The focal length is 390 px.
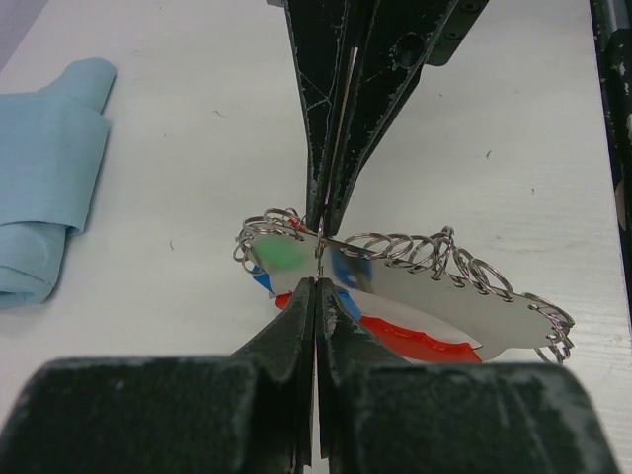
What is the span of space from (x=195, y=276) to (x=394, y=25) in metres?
0.238

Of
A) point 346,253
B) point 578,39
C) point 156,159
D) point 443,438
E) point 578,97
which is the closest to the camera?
point 443,438

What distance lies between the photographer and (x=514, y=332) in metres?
0.174

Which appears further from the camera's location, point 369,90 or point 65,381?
point 369,90

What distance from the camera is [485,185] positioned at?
0.255 meters

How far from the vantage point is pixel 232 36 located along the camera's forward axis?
40.9cm

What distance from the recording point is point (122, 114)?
0.404 meters

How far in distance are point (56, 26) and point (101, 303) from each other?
1.538 feet

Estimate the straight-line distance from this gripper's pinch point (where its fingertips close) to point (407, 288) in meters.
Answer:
0.046

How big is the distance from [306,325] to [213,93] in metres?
0.339

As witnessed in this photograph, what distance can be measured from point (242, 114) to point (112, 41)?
265 millimetres

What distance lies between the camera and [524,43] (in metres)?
0.295

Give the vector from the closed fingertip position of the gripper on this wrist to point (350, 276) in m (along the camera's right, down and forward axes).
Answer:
(0.015, -0.001, 0.025)

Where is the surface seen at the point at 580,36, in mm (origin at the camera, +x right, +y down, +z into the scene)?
(193, -150, 285)

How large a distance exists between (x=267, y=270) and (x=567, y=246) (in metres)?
0.174

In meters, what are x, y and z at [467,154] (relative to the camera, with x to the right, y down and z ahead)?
(0.101, -0.057, 0.268)

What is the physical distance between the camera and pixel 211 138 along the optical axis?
349 millimetres

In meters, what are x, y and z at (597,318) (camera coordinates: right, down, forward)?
(0.147, 0.044, 0.204)

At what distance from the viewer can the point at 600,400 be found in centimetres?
18.8

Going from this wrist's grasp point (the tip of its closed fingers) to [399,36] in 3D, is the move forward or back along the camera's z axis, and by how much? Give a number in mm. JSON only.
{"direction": "back", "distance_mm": 50}

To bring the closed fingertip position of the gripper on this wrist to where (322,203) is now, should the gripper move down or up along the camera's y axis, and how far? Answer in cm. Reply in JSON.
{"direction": "up", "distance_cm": 3.1}

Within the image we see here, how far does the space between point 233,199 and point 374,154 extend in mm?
117

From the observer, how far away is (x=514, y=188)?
0.248 metres

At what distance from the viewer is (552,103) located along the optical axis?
0.267 metres

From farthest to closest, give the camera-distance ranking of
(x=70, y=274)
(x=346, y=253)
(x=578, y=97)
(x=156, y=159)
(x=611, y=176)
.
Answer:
(x=156, y=159)
(x=70, y=274)
(x=578, y=97)
(x=611, y=176)
(x=346, y=253)

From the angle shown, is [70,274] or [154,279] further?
[70,274]

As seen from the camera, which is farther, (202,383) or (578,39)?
(578,39)
